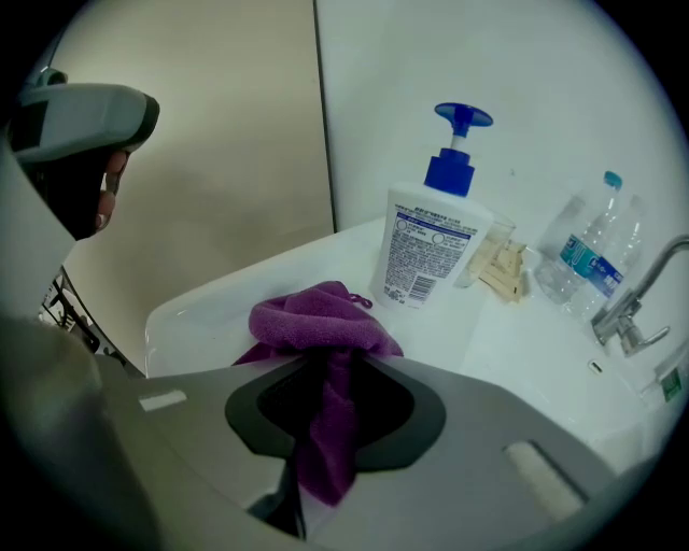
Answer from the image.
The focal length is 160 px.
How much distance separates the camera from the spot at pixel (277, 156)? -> That's 390 mm.
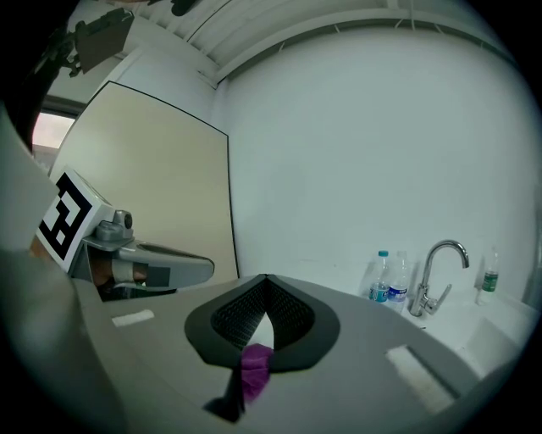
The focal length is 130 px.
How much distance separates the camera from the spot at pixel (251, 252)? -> That's 667 mm.
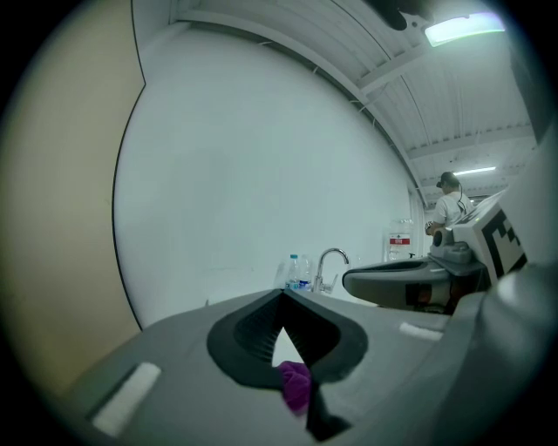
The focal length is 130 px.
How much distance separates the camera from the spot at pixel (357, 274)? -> That's 121 mm.
